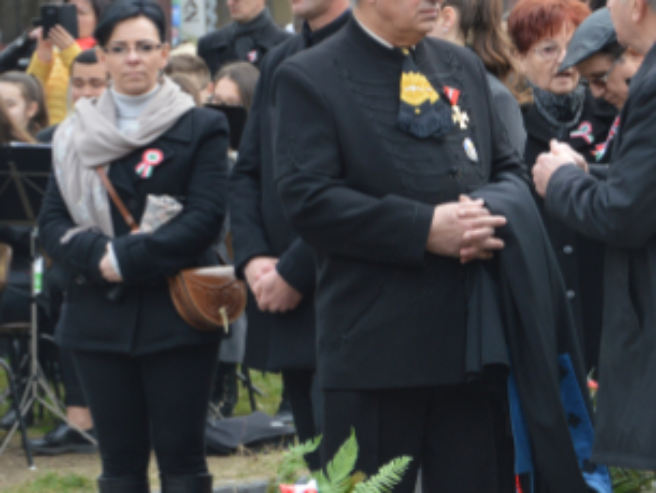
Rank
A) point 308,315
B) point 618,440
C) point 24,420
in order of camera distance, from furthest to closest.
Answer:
point 24,420, point 308,315, point 618,440

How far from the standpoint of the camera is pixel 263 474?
18.2 metres

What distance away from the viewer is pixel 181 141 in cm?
1302

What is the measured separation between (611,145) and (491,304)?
63 centimetres

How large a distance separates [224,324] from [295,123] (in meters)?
2.65

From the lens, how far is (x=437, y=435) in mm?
10267

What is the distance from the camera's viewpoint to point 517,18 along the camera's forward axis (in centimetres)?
1436

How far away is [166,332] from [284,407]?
337 inches

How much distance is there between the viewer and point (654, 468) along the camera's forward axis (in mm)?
9342

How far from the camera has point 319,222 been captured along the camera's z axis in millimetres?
9947

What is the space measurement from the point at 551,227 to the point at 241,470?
4616 mm

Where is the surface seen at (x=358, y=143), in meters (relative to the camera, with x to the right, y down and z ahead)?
(0.08, -0.26, 10.08)

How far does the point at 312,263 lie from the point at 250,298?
141 cm

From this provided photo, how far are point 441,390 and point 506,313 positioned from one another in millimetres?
363

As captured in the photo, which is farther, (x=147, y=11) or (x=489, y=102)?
(x=147, y=11)

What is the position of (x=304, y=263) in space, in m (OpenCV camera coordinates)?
(-0.07, 0.05, 11.29)

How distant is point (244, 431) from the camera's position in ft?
64.3

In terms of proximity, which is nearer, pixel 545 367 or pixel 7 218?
pixel 545 367

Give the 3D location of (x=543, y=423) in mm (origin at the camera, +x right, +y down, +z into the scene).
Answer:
(537, 441, 9895)

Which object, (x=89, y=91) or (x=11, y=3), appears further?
(x=11, y=3)

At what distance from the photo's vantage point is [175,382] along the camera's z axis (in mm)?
12572

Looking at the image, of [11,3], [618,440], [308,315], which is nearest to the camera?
[618,440]

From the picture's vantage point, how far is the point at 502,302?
32.7 feet
